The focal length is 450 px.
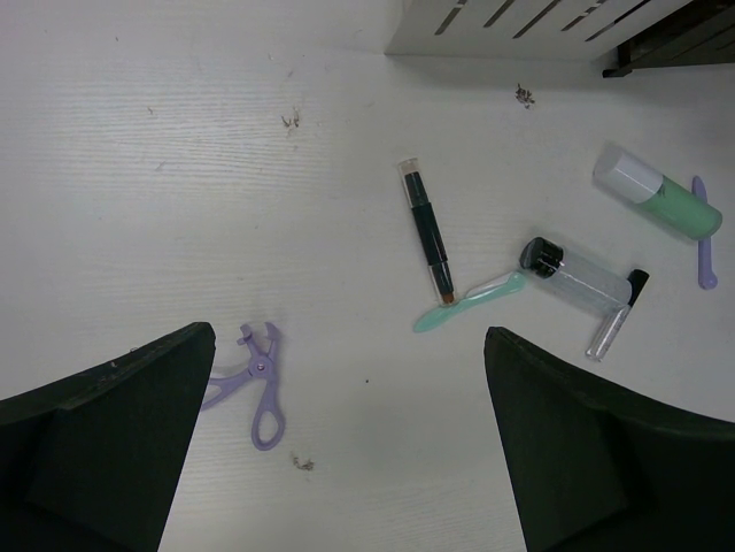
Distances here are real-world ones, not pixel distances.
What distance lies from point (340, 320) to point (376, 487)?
0.143 m

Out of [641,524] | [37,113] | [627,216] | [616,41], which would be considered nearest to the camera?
[641,524]

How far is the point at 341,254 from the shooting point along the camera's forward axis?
35.7 centimetres

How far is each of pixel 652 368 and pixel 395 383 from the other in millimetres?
247

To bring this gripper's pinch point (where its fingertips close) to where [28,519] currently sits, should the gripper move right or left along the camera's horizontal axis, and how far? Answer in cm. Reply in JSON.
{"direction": "left", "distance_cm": 4.8}

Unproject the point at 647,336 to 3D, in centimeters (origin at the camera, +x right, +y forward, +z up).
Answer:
(26.3, 41.1, -4.9)

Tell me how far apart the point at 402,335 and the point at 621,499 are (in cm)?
30.0

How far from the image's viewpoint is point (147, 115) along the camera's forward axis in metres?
0.327

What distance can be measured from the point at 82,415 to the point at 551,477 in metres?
0.095

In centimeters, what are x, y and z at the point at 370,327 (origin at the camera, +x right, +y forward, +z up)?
(0.6, 36.4, -3.6)

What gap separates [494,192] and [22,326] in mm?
376

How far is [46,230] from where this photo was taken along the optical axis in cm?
31.8

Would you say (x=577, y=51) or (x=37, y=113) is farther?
(x=577, y=51)

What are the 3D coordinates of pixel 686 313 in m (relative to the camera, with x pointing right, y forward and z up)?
(0.304, 0.417, -0.028)

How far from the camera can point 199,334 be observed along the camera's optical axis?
0.138m

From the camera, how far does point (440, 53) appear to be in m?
0.357

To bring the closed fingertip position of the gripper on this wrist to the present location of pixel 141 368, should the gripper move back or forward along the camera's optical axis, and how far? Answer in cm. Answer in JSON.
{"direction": "back", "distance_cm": 4.6}

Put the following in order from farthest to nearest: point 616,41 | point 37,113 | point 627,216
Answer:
point 627,216
point 616,41
point 37,113

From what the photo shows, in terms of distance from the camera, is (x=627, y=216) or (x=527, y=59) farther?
(x=627, y=216)

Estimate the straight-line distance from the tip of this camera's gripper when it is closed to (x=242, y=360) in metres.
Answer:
0.220

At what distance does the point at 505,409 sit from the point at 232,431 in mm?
275

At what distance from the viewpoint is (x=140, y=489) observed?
103 mm

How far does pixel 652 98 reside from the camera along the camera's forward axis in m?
0.400

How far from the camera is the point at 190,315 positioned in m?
0.339

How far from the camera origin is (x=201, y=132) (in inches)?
13.14

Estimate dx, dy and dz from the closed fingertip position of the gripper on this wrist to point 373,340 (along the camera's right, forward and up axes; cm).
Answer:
(1.4, 21.6, -3.0)

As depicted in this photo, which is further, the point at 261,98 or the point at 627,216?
the point at 627,216
